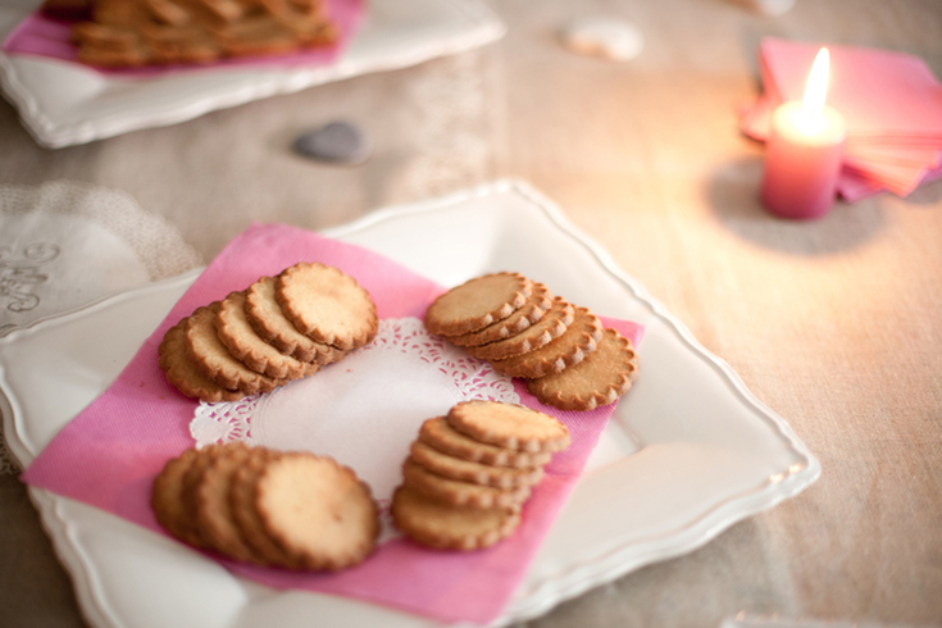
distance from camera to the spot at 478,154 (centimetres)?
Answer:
Maybe 68.1 cm.
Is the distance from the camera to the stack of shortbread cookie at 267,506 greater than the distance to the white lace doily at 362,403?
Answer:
no
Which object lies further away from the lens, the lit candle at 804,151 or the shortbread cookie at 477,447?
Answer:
The lit candle sits farther back.
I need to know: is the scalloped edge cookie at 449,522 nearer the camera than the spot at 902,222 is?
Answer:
yes
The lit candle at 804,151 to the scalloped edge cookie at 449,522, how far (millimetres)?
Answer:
Close to 306 mm.
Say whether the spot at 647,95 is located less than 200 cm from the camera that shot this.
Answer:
yes
